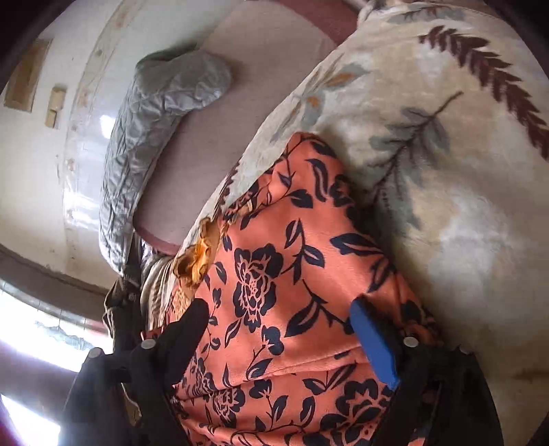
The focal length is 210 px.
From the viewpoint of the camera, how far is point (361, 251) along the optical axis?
0.357 feet

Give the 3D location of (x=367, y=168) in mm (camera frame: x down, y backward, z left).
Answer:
(-51, -131, -62)

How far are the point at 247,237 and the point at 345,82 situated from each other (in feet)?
0.68

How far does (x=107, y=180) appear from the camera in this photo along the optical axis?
1.107 ft

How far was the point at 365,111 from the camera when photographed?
0.15 meters

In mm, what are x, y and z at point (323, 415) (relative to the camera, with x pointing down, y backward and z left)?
(107, -95, -28)

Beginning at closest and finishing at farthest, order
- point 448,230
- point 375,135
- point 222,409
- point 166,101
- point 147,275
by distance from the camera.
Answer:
point 448,230
point 375,135
point 222,409
point 166,101
point 147,275

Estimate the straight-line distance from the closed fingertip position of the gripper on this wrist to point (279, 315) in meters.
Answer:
0.02

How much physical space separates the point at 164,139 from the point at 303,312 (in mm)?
385

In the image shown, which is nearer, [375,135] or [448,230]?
[448,230]

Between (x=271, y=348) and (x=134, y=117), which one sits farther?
(x=134, y=117)

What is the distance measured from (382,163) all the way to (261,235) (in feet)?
0.38

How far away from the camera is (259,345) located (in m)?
0.15

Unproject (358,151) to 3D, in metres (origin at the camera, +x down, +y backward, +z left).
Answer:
(-0.068, -0.141, -0.060)

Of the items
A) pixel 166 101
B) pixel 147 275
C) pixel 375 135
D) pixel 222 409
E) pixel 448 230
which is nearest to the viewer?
pixel 448 230

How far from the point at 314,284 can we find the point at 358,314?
0.139 feet

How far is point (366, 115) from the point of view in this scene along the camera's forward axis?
14.3 centimetres

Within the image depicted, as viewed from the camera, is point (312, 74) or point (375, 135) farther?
point (312, 74)

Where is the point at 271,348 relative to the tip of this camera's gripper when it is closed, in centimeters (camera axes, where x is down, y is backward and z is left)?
(3.8, -0.6, 0.6)

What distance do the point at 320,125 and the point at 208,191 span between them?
0.32 m

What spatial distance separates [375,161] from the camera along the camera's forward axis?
126mm

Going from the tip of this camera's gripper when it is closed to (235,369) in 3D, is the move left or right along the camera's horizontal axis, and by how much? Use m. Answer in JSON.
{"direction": "left", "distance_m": 0.038}

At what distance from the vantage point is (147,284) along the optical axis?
59.5 centimetres

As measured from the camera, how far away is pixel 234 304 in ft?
0.64

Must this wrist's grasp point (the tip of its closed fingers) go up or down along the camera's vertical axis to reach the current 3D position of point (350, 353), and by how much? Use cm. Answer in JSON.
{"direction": "down", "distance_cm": 2.5}

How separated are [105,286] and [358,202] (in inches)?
60.25

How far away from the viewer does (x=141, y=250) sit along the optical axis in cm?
68.6
